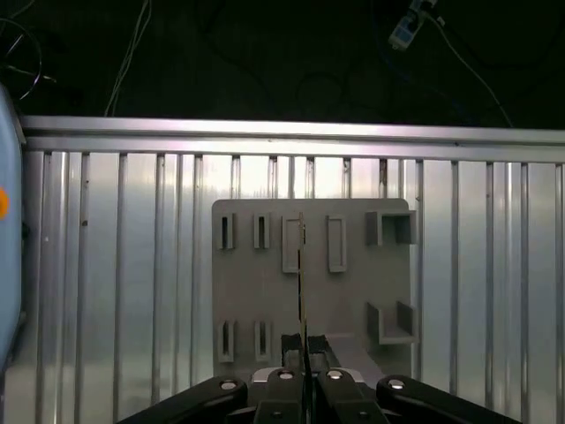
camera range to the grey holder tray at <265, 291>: 36.1 cm
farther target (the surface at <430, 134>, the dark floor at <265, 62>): the dark floor at <265, 62>
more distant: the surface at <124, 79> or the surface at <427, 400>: the surface at <124, 79>
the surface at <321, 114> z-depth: 120.9 cm
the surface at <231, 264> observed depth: 36.1 cm
